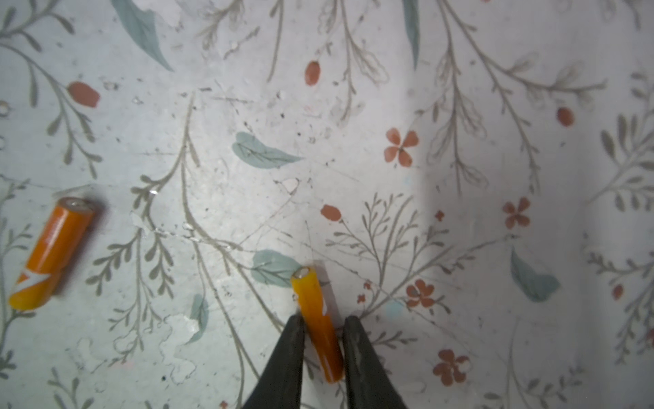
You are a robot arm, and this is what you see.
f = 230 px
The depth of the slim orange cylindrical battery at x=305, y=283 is 9.0 cm.
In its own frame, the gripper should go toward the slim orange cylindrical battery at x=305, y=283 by 0.6 cm left and 1.9 cm up.
